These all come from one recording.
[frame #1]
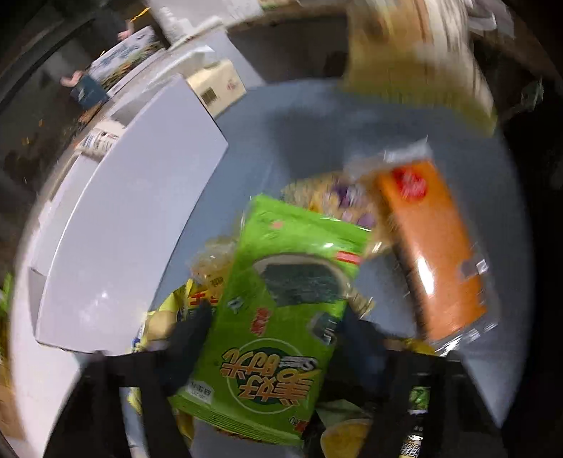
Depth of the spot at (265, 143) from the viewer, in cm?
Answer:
approx. 26cm
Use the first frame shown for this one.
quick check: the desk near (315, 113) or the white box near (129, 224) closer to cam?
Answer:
the white box
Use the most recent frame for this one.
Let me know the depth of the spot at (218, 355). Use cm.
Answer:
approx. 10cm
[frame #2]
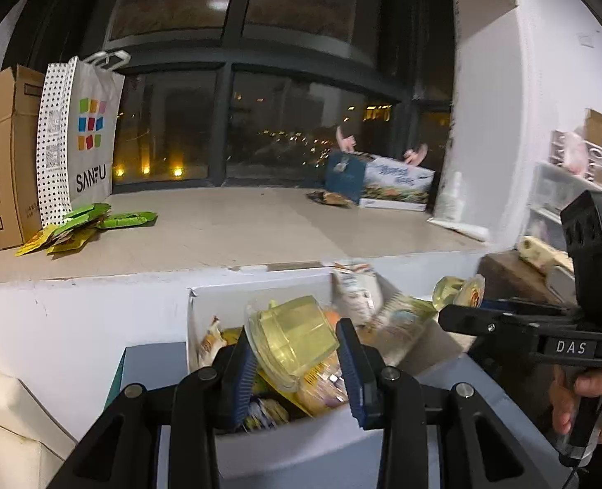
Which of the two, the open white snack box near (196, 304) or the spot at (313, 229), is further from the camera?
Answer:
the spot at (313, 229)
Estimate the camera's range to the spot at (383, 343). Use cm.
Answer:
approx. 28cm
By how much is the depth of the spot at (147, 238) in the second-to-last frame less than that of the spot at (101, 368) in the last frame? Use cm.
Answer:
12cm
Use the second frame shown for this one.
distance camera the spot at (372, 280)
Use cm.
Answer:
approx. 36cm
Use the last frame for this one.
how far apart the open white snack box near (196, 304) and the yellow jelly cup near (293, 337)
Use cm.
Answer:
approx. 25cm
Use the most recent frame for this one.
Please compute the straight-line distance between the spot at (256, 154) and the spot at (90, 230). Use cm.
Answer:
approx. 59cm
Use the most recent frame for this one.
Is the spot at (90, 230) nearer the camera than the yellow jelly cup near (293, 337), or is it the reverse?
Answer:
the yellow jelly cup near (293, 337)
